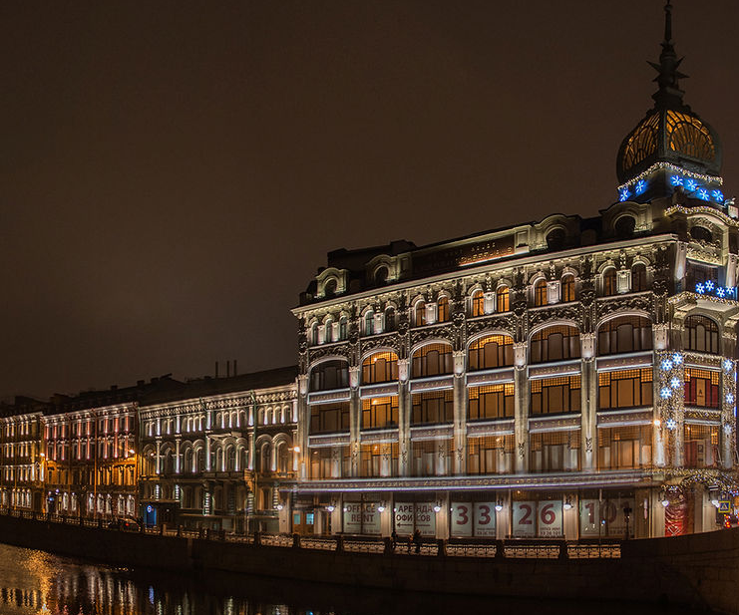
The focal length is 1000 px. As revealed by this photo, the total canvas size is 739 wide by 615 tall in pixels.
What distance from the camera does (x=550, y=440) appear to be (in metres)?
61.3

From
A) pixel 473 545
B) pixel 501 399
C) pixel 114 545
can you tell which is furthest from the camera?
pixel 114 545

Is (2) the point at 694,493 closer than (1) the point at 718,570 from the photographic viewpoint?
No

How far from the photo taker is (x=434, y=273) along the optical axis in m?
68.5

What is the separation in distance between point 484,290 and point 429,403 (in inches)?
358

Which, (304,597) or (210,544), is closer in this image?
(304,597)

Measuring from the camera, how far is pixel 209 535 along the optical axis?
220ft

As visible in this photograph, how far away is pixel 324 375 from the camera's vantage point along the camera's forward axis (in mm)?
77582

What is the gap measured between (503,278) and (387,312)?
36.3ft

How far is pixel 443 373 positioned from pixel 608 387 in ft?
43.6

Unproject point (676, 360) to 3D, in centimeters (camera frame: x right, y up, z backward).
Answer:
(1735, -299, -5611)

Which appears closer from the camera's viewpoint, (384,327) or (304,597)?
(304,597)

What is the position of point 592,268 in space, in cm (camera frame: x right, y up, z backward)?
(1338, 233, -5961)

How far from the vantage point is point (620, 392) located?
190ft

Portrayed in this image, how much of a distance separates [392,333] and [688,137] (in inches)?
947

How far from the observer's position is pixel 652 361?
56.5m

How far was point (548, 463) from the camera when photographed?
6109cm

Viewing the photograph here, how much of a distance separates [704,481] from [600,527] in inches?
254

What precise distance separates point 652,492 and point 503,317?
581 inches

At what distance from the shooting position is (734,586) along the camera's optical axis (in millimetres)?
40885

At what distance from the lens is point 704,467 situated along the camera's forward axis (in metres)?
56.6

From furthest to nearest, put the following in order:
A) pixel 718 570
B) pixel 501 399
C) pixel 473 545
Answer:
pixel 501 399 → pixel 473 545 → pixel 718 570

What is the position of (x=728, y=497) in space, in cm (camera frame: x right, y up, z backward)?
(2063, -1095, -5697)
